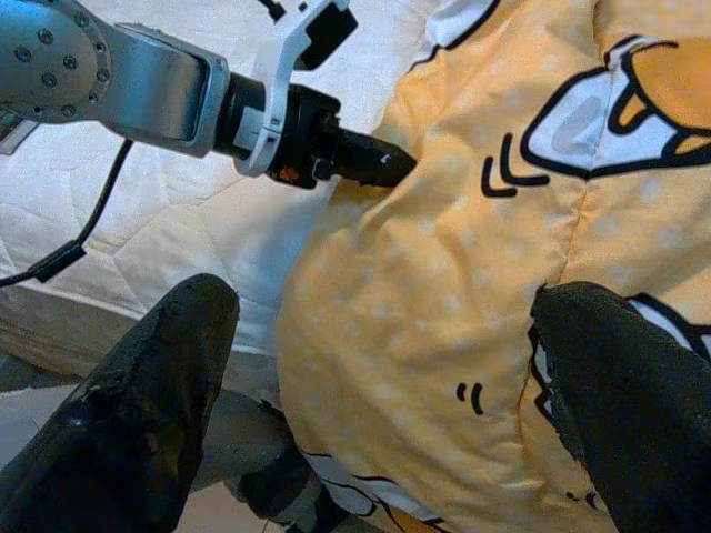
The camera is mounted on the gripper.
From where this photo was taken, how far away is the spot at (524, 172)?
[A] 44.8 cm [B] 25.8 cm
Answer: B
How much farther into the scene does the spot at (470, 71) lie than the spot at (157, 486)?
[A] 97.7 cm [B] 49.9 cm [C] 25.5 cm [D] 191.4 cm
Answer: C
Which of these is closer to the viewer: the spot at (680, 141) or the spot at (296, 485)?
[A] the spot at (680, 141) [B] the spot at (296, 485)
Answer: A
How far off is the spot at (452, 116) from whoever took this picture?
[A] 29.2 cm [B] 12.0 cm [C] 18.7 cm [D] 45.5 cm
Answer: A
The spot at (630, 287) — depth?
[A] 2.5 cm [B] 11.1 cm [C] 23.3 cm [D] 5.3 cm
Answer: C
